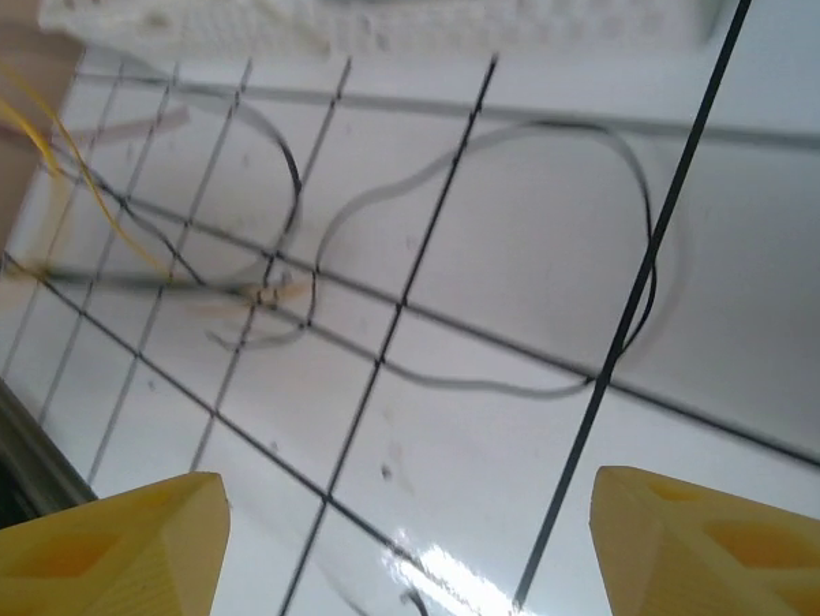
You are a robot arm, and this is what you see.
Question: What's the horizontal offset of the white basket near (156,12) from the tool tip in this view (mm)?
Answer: 145 mm left

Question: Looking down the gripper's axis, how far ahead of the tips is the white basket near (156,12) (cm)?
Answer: 28.8 cm

